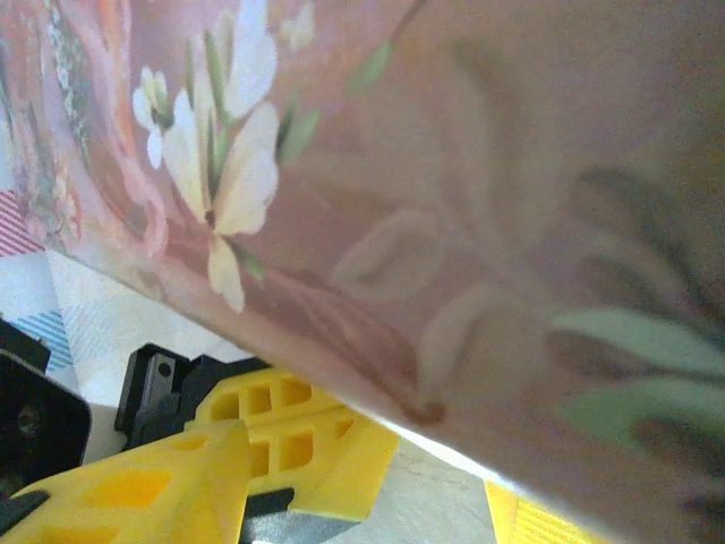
Question: Which object lies further away from the lens, the surface at (168, 456) or the surface at (161, 413)?
Answer: The surface at (161, 413).

Question: I'd like to know the distance between the surface at (177, 349) and the surface at (295, 490). (Unit: centimeters)
Answer: ~22 cm.

Question: Need depth of the surface at (100, 292) from the camera. (Unit: centimeters)
Answer: ~42 cm.

Question: the surface at (426, 511) or the surface at (216, 442) nearer to camera
Answer: The surface at (216, 442).

